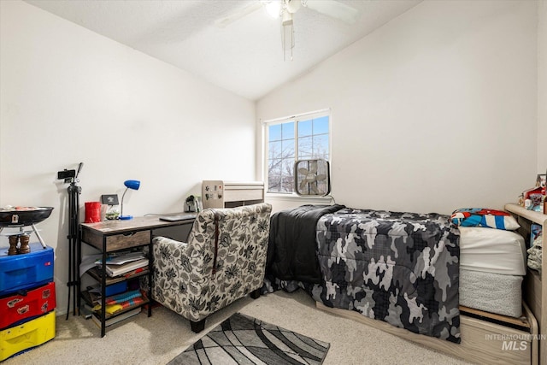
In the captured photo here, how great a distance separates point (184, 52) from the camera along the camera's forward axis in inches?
105

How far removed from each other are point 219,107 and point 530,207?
130 inches

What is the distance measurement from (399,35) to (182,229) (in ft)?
10.9

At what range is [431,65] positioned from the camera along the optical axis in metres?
2.57

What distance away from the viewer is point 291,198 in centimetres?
359

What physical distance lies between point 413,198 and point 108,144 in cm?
314

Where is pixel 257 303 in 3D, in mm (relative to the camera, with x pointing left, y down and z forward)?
(144, 1095, 2236)

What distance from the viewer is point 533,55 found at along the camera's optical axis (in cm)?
211

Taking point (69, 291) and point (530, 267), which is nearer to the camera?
point (530, 267)

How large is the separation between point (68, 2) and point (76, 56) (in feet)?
1.30

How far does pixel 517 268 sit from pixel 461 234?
0.31 metres

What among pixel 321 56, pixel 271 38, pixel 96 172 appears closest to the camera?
pixel 96 172

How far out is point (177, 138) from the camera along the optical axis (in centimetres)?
291

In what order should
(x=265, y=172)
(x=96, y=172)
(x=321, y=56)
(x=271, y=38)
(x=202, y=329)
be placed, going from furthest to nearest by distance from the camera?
(x=265, y=172) → (x=321, y=56) → (x=271, y=38) → (x=96, y=172) → (x=202, y=329)

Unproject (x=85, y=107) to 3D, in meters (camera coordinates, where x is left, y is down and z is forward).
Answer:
(1.66, -0.66, 2.16)

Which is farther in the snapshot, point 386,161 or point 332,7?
point 386,161

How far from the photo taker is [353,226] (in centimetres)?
203

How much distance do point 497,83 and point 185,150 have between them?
3.24m

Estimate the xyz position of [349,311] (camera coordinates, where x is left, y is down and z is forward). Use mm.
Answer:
(-623, 1051, 2004)

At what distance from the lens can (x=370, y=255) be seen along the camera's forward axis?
1.93 meters

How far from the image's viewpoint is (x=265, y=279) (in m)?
2.48

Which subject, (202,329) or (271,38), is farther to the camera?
(271,38)

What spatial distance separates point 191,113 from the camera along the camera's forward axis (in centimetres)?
306
